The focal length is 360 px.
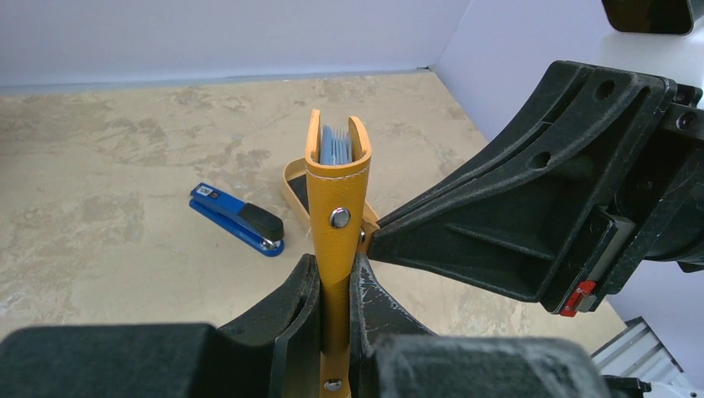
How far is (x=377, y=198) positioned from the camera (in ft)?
2.080

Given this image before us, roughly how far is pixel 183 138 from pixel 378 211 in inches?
13.63

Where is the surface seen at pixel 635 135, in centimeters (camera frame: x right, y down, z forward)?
(10.0, -2.4, 12.7)

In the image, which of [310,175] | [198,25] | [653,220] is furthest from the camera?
[198,25]

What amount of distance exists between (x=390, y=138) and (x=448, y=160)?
0.132 m

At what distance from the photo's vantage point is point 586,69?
0.142 metres

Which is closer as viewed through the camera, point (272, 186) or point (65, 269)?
point (65, 269)

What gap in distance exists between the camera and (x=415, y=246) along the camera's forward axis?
159 millimetres

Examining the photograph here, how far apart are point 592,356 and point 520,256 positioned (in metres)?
0.576

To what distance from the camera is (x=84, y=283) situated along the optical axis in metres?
0.426

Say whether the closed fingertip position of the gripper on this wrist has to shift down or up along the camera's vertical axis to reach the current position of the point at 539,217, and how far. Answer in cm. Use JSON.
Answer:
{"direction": "up", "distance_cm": 1.8}

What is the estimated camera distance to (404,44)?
2.800 ft

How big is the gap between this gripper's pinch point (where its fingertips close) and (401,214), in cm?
3.6

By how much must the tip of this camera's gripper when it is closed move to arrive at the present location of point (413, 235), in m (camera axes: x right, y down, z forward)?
(0.032, -0.011, 0.008)

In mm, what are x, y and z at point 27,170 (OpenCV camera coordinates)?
(-448, -44, 480)

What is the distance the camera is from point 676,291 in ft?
1.992

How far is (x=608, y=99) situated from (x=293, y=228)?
471 mm

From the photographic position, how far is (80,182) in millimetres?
491

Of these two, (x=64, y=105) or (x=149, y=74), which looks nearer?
(x=64, y=105)

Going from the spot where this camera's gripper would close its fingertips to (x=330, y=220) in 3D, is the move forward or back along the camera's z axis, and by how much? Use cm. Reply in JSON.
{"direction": "back", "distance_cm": 4.4}

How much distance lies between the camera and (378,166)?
2.232 feet

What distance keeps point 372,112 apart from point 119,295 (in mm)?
556

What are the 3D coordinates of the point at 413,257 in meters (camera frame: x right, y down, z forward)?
(0.026, 0.025, 0.162)

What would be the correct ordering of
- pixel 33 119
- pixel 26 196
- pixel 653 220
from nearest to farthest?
1. pixel 653 220
2. pixel 26 196
3. pixel 33 119

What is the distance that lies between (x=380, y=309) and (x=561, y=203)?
106mm

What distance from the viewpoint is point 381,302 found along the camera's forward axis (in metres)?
0.091

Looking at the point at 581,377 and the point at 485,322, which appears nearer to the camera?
the point at 581,377
